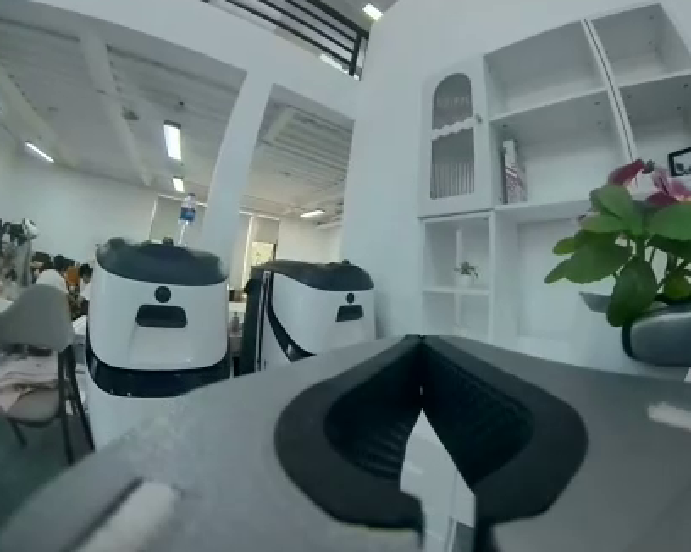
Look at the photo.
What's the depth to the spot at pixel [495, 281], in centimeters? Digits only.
65.9
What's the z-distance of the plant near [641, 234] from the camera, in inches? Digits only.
2.8
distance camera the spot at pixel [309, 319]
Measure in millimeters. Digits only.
1189
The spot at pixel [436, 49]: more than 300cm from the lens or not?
no
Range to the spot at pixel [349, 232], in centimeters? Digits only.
188.1
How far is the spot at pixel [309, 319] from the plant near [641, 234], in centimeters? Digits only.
117.6
